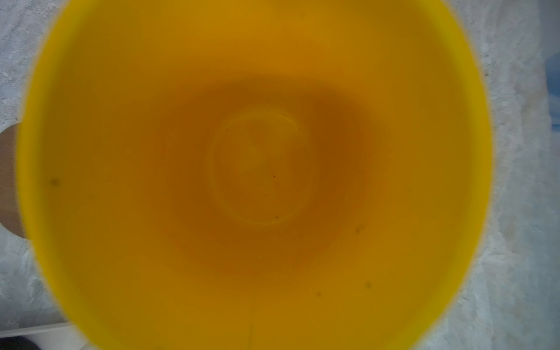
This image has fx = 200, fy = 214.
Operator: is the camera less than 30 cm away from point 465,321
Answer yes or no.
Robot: yes
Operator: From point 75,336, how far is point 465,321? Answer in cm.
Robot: about 39.0 cm
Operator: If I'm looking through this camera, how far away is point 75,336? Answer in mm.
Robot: about 204 mm
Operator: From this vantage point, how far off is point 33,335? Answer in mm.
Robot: about 207 mm
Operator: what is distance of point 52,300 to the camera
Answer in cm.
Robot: about 20.8 cm
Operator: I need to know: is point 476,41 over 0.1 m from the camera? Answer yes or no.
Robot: yes
